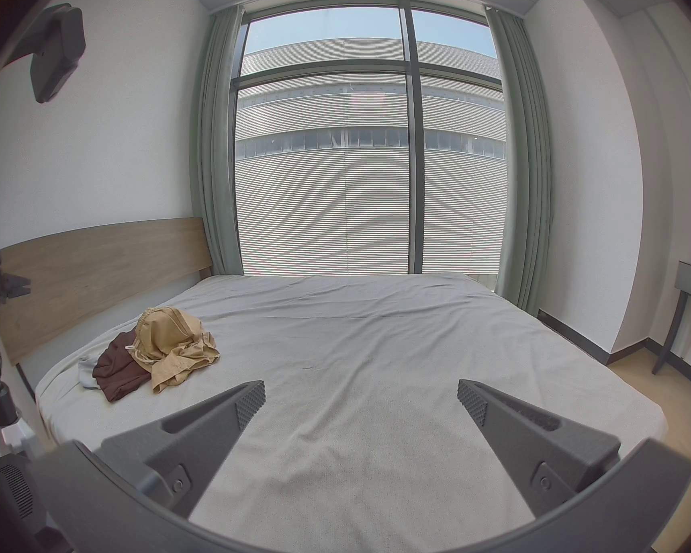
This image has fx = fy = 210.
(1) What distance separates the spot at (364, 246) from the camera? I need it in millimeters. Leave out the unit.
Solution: 1591
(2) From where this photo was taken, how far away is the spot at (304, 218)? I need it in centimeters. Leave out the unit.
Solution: 155.4
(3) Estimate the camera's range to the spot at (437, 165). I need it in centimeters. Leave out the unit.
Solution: 130.8
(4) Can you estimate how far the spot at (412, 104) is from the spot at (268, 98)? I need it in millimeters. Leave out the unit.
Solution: 1139
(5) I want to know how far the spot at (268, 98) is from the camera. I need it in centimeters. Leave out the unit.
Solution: 133.6
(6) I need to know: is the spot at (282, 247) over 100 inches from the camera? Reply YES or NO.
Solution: NO
